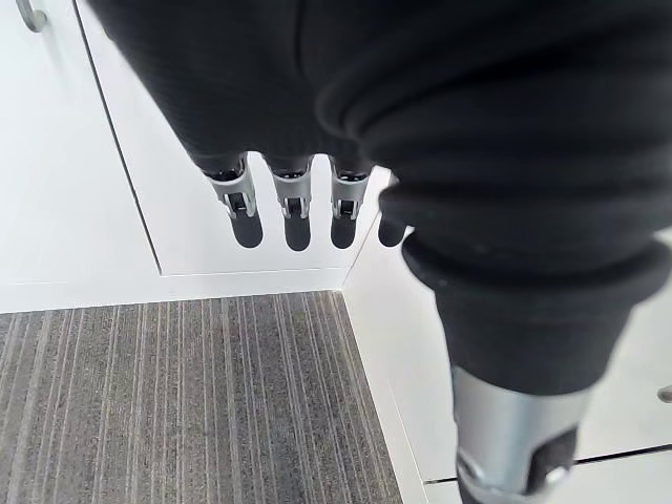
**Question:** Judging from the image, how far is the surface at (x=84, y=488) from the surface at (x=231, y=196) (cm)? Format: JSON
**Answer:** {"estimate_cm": 61.9}

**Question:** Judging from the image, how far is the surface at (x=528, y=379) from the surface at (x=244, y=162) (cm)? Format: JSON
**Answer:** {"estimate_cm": 11.3}

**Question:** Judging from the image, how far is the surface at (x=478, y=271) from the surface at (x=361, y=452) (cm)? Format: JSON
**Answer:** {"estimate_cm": 63.9}

